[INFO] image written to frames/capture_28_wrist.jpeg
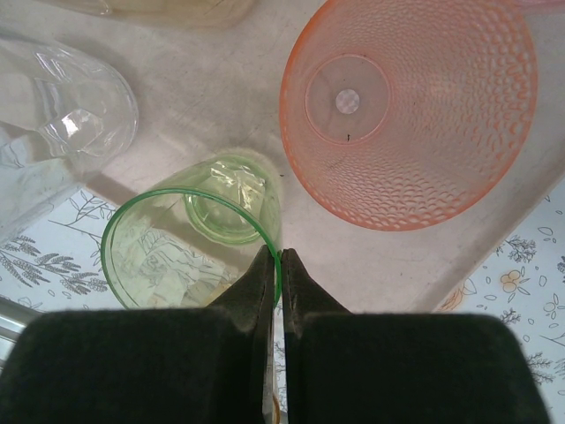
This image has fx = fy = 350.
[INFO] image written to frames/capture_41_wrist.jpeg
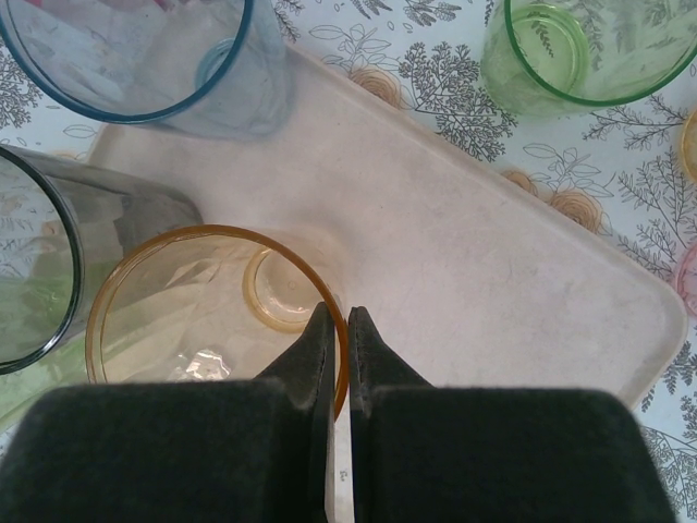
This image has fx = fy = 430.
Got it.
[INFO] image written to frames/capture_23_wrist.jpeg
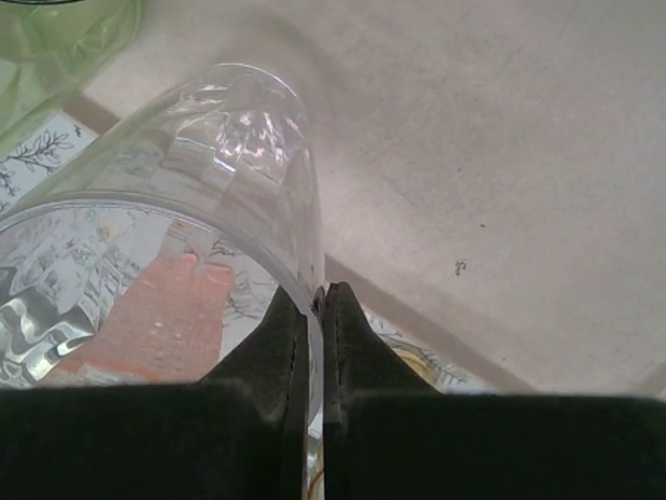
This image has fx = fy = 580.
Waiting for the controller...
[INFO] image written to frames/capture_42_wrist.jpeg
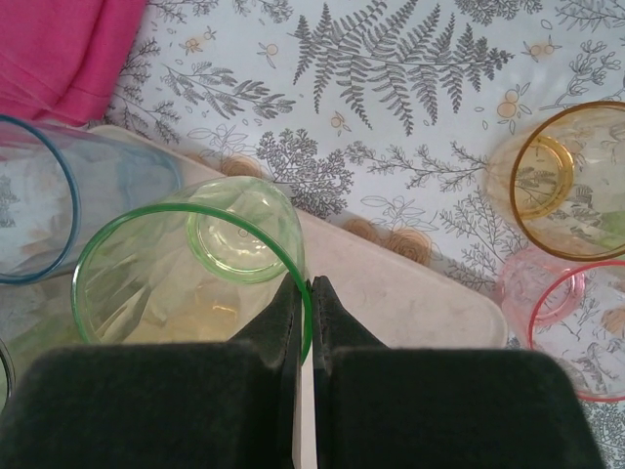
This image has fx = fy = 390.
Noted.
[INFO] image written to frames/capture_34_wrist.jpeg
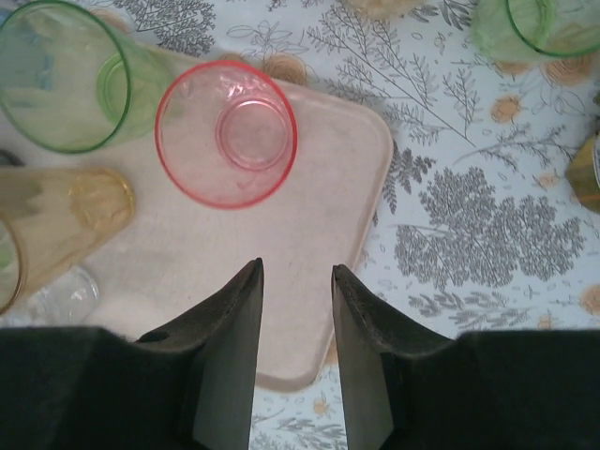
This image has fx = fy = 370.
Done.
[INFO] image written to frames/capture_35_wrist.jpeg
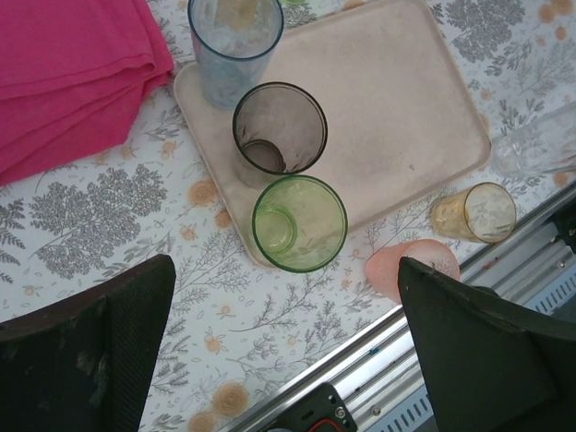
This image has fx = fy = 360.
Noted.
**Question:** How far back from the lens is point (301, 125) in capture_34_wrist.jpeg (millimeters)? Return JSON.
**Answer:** {"answer_mm": 294}

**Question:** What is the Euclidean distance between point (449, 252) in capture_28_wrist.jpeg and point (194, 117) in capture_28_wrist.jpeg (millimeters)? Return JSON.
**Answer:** {"answer_mm": 181}

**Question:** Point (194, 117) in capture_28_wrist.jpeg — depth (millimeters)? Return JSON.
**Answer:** {"answer_mm": 197}

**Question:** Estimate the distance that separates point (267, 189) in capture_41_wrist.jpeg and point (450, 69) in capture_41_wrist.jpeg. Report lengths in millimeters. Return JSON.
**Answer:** {"answer_mm": 136}

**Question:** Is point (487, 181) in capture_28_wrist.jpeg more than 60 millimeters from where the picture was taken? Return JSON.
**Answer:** {"answer": true}

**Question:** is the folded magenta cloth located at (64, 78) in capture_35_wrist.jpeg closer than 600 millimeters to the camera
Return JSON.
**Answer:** {"answer": true}

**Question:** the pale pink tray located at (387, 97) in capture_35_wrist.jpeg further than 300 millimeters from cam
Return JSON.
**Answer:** {"answer": true}

